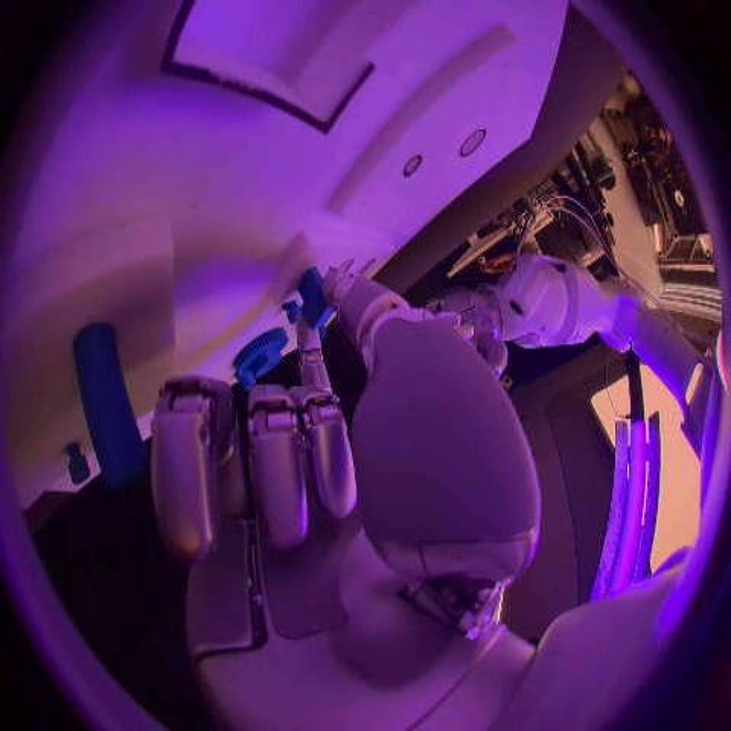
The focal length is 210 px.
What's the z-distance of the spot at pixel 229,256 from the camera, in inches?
3.0
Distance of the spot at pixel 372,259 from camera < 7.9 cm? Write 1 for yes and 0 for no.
0
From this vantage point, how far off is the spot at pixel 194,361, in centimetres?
12.0
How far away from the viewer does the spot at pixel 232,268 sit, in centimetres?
8.3
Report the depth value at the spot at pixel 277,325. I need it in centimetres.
19.3
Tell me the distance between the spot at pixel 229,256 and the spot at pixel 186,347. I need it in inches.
2.5
